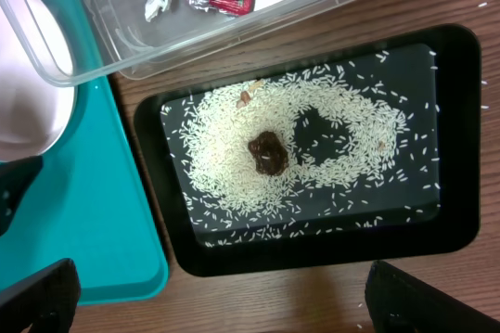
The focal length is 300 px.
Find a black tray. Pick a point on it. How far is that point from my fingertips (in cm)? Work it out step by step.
Where the fingertips would meet: pixel (220, 276), depth ≈ 9.5 cm
Black tray: pixel (444, 228), depth ≈ 28.2 cm
Forward = object depth − fingertip depth = 28.2 − 9.5 = 18.7 cm
Right of the fingertips ≈ 21.2 cm
Down from the fingertips ≈ 2.5 cm
Distance = √(forward² + right² + down²) = √(18.7² + 21.2² + 2.5²) = 28.4 cm
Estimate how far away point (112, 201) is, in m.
0.340
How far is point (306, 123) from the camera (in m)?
0.278
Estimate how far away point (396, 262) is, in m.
0.305
